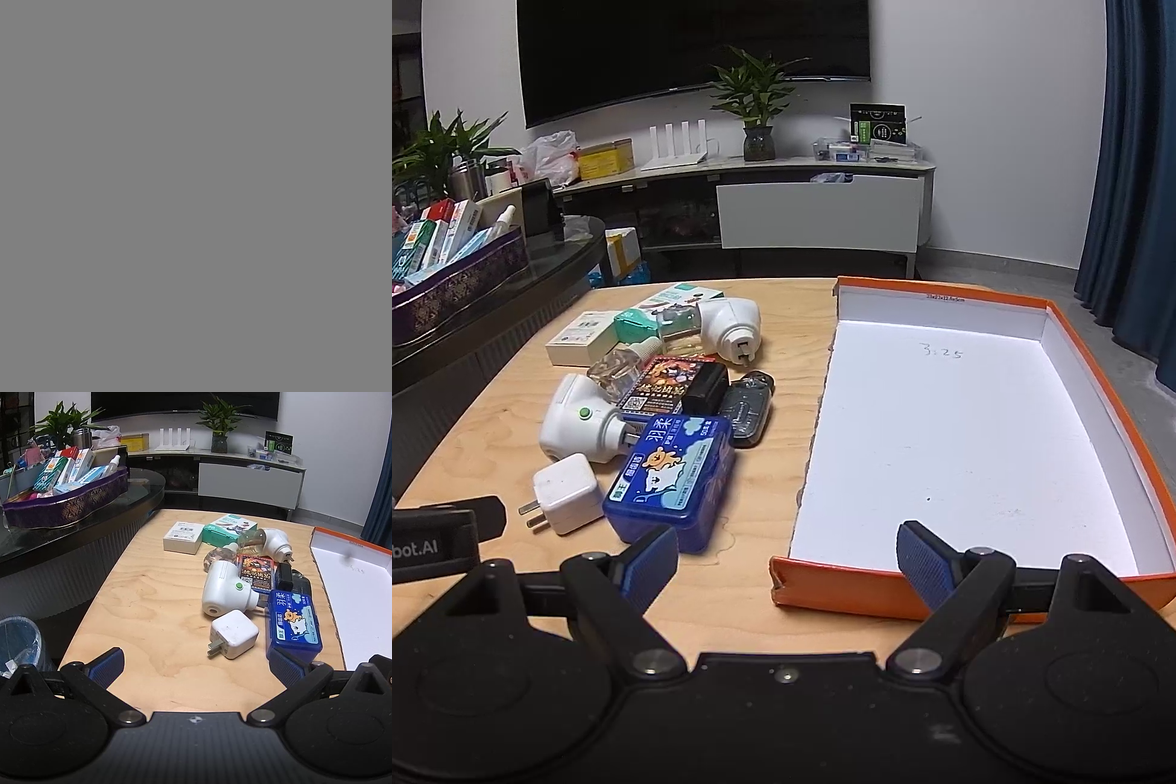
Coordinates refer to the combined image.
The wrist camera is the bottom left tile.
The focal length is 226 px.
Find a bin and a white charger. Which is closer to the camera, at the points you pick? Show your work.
Bin: pixel (8, 645), depth ≈ 39.3 cm
White charger: pixel (234, 634), depth ≈ 22.4 cm
Comparison: 22.4 < 39.3
Closer to the camera: white charger
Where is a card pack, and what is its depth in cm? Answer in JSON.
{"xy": [255, 572], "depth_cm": 31.8}
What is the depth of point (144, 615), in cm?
27.5
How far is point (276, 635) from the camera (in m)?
0.219
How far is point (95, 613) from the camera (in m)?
0.272
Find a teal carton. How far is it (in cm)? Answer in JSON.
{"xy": [228, 528], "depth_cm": 39.5}
